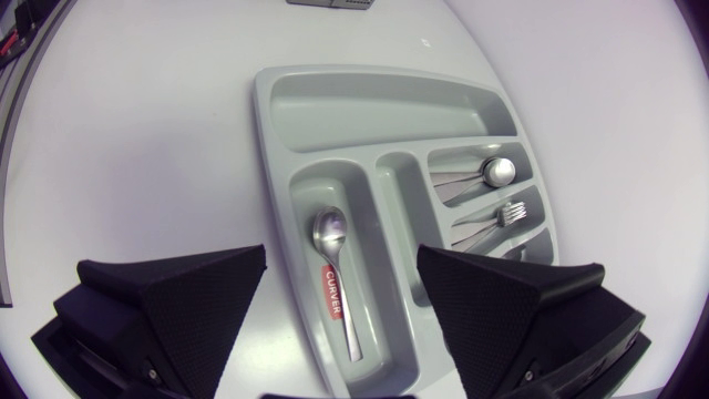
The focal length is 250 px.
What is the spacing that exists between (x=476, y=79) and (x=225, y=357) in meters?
0.549

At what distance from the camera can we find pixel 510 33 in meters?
0.440

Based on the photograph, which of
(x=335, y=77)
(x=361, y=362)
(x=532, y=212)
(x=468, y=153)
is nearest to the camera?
(x=361, y=362)

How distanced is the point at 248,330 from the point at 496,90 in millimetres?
431

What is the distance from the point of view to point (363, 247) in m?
0.193

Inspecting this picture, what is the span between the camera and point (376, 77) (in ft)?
0.732

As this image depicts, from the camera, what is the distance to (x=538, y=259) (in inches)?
10.96

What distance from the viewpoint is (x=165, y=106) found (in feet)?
0.555

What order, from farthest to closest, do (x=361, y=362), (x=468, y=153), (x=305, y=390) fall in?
(x=468, y=153) > (x=361, y=362) > (x=305, y=390)

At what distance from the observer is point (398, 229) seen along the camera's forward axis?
0.217 m

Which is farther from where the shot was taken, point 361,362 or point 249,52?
point 249,52

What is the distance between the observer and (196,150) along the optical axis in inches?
6.82

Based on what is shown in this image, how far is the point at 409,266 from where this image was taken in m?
0.210

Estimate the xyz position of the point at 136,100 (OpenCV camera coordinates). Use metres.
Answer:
(-0.184, -0.077, 0.157)

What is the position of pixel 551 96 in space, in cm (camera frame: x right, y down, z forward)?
(46.8, -20.3, 39.9)

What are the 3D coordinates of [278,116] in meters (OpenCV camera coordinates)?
(-0.057, -0.061, 0.209)

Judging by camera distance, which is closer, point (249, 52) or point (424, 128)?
point (249, 52)

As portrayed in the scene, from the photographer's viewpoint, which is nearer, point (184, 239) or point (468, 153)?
point (184, 239)

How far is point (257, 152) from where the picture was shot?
195 mm

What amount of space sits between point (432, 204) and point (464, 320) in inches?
5.22

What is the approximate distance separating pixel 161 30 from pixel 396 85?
0.273m

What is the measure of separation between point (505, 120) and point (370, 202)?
0.950 ft

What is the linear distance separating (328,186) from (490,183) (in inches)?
9.35
